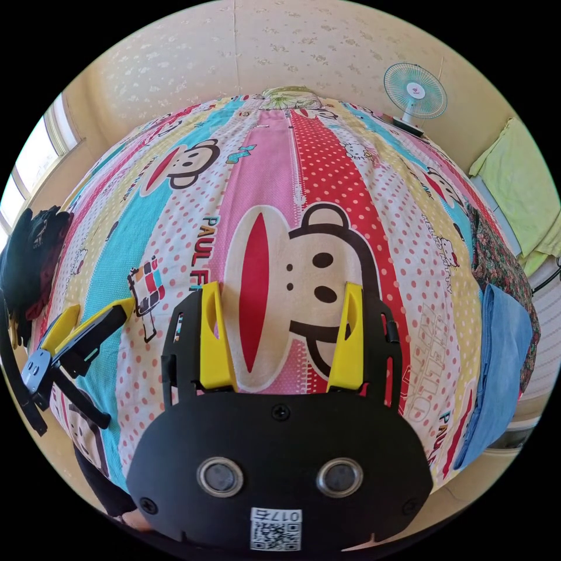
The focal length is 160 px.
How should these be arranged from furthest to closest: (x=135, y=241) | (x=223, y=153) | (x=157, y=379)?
(x=223, y=153)
(x=135, y=241)
(x=157, y=379)

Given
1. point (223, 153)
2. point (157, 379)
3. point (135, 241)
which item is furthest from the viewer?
point (223, 153)

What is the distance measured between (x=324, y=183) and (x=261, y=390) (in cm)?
26.8

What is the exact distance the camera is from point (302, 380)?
12.6cm

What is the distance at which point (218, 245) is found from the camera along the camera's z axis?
0.174 metres

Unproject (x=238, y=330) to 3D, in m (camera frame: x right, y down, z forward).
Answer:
(-0.038, 0.039, 0.141)

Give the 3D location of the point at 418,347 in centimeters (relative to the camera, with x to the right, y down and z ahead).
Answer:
(14.8, 6.6, 13.3)

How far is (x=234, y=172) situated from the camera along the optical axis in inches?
8.84

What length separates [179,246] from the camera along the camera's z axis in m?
0.174

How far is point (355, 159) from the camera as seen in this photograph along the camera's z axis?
0.240m

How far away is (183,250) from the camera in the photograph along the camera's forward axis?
0.565 feet

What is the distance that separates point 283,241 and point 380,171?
10.00 inches

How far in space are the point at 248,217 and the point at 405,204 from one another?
24.5 cm

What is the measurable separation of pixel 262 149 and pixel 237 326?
0.322m

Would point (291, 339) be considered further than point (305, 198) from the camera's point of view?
No

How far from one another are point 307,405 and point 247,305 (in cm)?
11.2

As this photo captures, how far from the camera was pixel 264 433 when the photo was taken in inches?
1.53

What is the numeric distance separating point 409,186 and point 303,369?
35.8 cm

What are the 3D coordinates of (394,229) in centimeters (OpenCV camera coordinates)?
(15.2, -7.6, 18.2)

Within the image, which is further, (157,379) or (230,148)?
(230,148)

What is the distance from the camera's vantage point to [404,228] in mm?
184

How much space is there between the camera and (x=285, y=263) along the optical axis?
0.541 feet

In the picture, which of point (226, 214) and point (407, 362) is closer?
point (407, 362)
